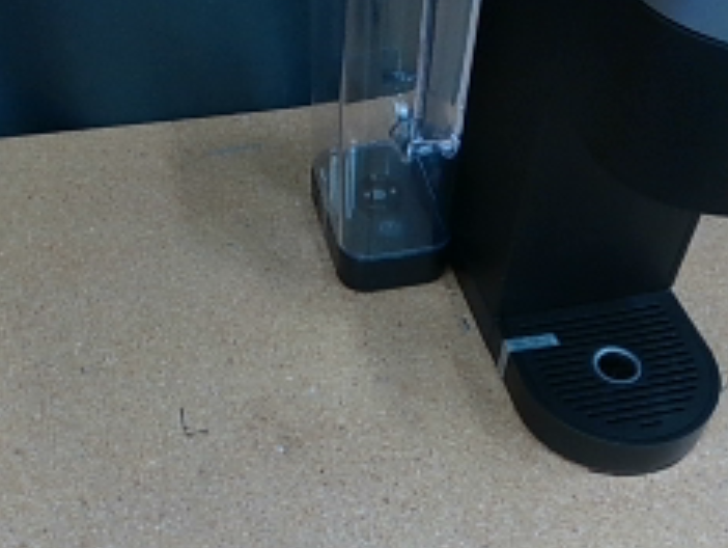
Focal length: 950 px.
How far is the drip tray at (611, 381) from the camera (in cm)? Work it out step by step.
Physical size ≈ 12.0 cm
Opposite edges: (518, 405), (718, 371)
Size in pixels = √((718 − 518)² + (405 − 371)²) = 203 px
Depth = focal length × physical size ÷ size in pixels = 950 × 12.0 ÷ 203 = 56.2 cm
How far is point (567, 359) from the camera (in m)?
0.57
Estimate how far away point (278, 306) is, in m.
0.64
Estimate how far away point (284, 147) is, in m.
0.74
